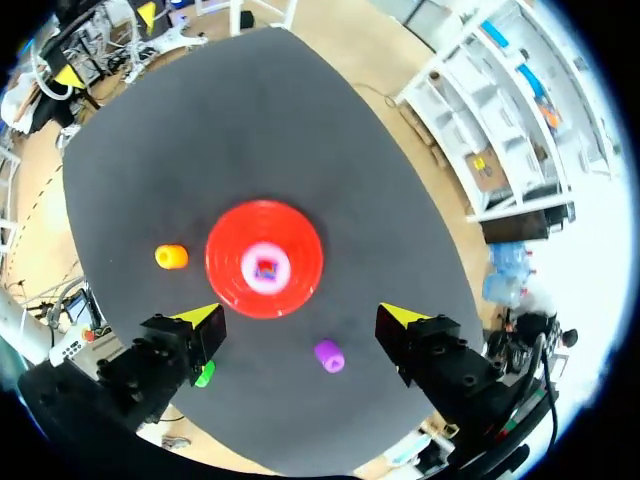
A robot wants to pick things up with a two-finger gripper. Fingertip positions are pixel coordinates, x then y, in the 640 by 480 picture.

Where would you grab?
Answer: [[314, 363], [343, 344]]

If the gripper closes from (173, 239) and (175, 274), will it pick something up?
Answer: Yes

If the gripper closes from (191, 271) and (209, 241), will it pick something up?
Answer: No

